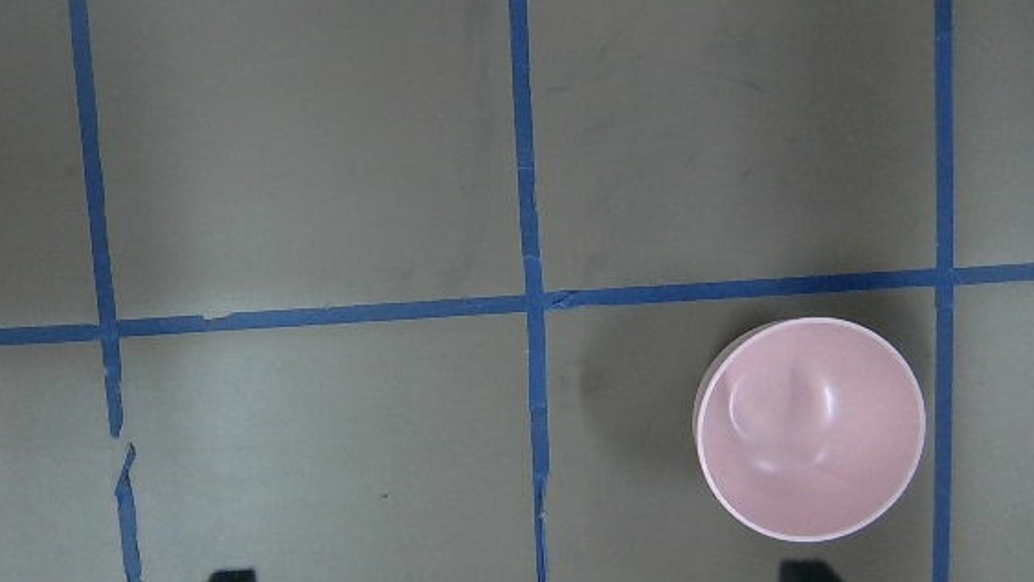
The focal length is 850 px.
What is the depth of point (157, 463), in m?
0.495
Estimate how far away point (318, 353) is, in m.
0.489
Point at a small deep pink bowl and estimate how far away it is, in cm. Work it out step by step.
Location: (810, 402)
Endpoints: (809, 318), (809, 540)
Apparent size = 540 - 318 = 222 px
True size: about 11.9 cm
Depth = focal length * true size / apparent size = 850 * 11.9 / 222 = 45.6 cm
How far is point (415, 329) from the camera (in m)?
0.488
